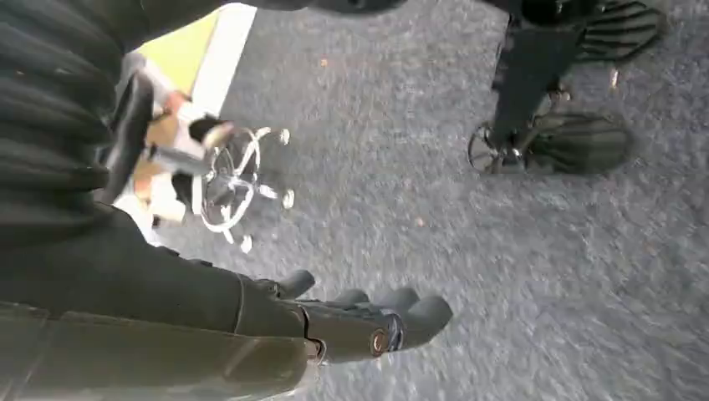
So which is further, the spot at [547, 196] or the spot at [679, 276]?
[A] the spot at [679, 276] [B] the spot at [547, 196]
[B] the spot at [547, 196]
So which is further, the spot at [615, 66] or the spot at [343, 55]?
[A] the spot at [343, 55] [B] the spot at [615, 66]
[A] the spot at [343, 55]
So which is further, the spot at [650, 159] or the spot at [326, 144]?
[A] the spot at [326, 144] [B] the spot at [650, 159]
[A] the spot at [326, 144]
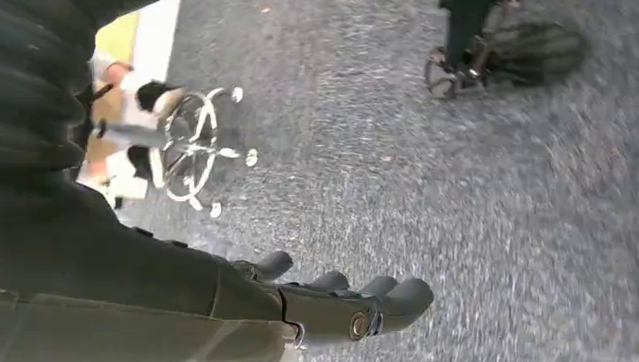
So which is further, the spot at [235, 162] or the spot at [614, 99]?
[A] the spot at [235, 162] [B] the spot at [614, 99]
[A] the spot at [235, 162]
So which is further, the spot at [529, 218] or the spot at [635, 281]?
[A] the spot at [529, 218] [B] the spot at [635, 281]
[A] the spot at [529, 218]
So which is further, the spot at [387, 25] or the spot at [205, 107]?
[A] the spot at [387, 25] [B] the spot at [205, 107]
[B] the spot at [205, 107]
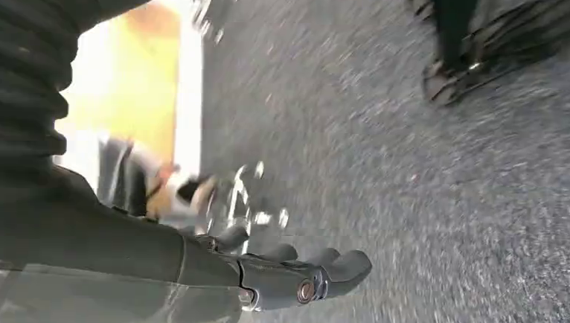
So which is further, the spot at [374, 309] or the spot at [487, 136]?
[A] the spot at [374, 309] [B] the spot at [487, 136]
[A] the spot at [374, 309]
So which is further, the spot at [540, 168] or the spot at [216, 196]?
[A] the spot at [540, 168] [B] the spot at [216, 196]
[B] the spot at [216, 196]
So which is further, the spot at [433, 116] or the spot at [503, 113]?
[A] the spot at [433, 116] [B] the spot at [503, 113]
[A] the spot at [433, 116]
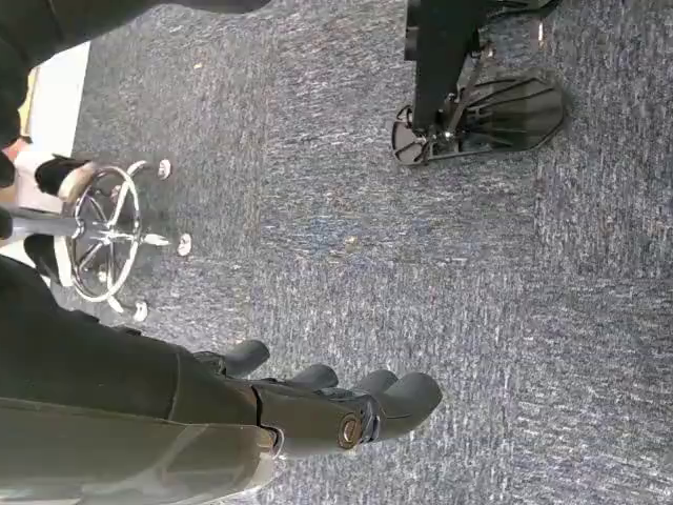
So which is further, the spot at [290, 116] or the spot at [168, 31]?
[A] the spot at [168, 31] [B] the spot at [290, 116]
[A] the spot at [168, 31]
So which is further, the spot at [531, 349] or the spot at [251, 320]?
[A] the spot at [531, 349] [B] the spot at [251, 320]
[B] the spot at [251, 320]
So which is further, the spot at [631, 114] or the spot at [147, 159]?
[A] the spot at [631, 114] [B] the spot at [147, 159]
[B] the spot at [147, 159]
